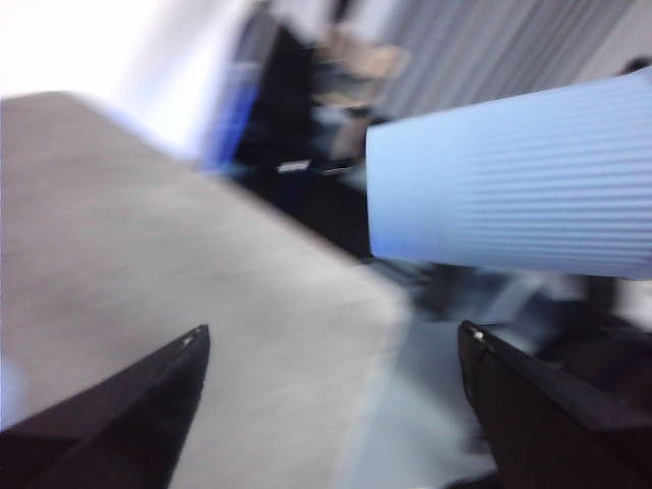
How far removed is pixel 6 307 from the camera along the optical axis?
49.8cm

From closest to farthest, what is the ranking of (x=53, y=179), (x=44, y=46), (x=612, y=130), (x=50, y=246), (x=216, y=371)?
(x=612, y=130), (x=216, y=371), (x=50, y=246), (x=53, y=179), (x=44, y=46)

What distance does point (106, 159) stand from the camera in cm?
77.4

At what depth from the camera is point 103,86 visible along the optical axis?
3.179 ft

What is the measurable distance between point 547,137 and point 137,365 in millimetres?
128

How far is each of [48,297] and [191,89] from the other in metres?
0.867

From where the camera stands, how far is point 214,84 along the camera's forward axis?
1334 millimetres

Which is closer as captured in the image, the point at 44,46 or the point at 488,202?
the point at 488,202

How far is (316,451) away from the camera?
1.705 feet

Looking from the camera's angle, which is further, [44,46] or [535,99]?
[44,46]

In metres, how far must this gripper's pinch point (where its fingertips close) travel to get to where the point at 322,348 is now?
0.526

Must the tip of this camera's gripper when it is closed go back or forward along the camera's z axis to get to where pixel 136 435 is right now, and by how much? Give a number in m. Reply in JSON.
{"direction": "back", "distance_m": 0.041}

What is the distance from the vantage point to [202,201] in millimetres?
799

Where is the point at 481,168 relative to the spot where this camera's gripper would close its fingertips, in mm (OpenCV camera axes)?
(47, -51, 15)

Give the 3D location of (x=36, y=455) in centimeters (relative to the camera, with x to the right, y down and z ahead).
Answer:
(-4.2, 3.0, 6.6)

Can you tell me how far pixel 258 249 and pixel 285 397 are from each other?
0.277m

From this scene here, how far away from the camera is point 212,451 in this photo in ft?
1.543

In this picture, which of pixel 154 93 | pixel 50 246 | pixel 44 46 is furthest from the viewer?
pixel 154 93

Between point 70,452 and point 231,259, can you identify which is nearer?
point 70,452

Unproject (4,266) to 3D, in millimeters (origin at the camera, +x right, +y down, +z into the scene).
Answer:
(-379, 25, 535)

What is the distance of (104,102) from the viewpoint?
3.272 ft

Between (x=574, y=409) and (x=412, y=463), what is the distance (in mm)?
1600

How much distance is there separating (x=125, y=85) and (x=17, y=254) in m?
0.595

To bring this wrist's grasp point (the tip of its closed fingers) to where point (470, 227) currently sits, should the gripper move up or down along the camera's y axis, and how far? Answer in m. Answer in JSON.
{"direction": "up", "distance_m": 0.033}

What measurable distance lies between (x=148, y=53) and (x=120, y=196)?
0.469 meters

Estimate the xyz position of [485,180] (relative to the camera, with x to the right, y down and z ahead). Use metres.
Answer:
(0.048, -0.020, 0.147)

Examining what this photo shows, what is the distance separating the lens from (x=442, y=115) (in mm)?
163
